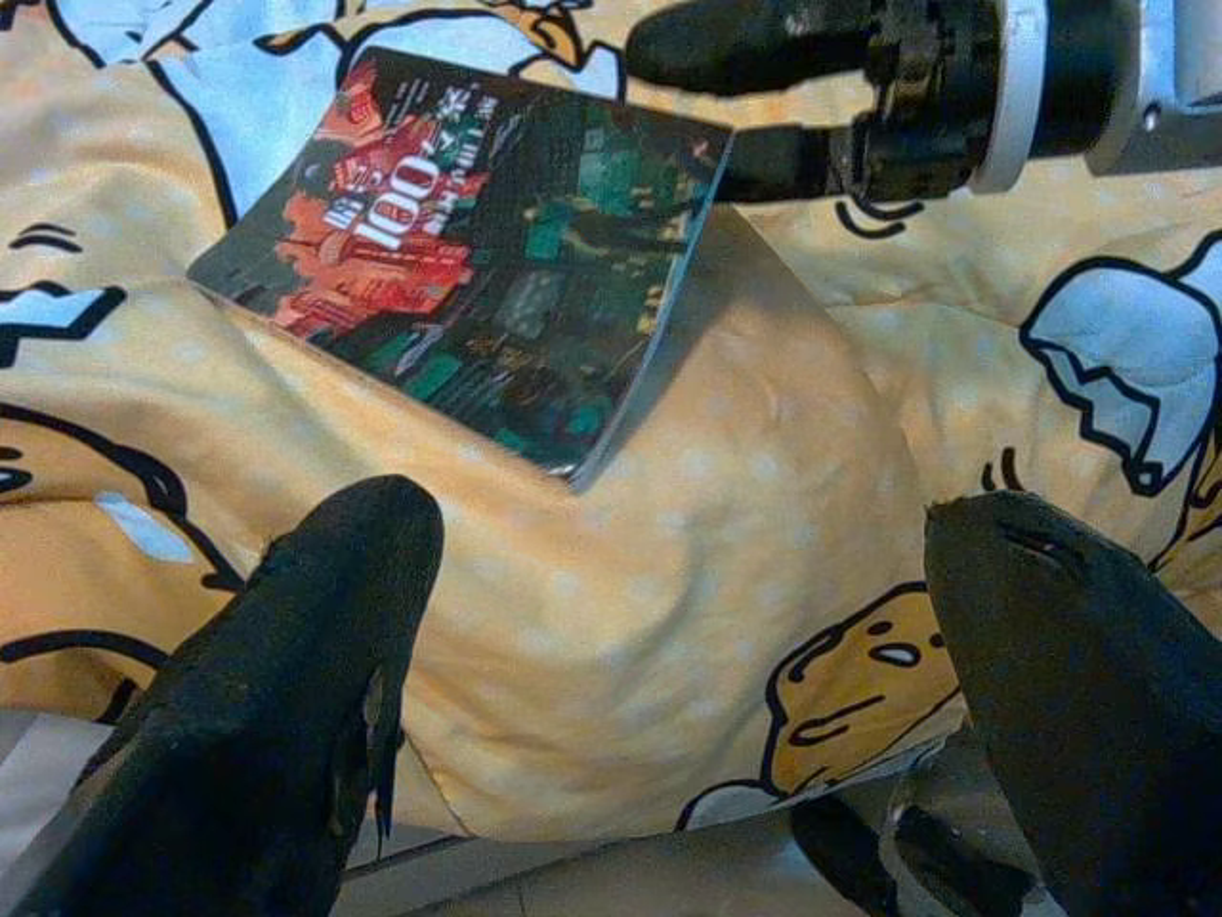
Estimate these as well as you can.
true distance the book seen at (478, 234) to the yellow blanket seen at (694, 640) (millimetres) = 187
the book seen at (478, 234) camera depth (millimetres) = 323
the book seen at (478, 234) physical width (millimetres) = 143
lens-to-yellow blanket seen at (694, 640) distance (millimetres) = 297
